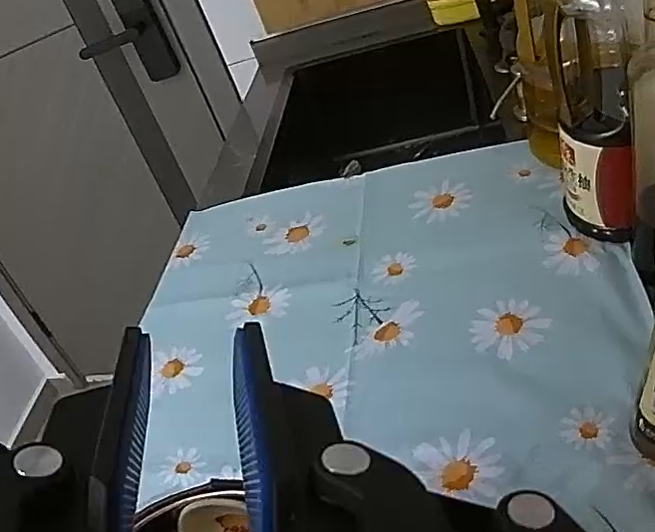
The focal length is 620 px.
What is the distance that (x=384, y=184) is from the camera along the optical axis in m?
0.659

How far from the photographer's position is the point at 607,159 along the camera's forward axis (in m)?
0.433

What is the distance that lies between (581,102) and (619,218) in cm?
9.9

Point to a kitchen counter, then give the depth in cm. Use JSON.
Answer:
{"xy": [444, 271], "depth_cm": 52.7}

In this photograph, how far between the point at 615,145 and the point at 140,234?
1227 mm

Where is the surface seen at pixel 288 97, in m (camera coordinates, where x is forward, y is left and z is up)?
(0.940, 0.057, 0.265)

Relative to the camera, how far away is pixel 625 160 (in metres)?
0.424

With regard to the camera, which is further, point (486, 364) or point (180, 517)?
point (486, 364)

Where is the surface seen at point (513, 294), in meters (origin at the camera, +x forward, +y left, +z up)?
(0.480, -0.152, -0.025)

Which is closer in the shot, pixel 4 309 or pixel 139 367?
pixel 139 367

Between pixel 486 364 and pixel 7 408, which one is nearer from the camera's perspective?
pixel 486 364

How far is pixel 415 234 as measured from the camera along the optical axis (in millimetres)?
578

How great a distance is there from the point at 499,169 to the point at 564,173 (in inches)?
4.84

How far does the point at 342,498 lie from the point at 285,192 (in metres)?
0.636

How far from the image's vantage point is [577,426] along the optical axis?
37.1 cm

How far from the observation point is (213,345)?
21.28 inches

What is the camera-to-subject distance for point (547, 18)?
1.316ft

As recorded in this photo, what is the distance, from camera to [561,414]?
1.253ft
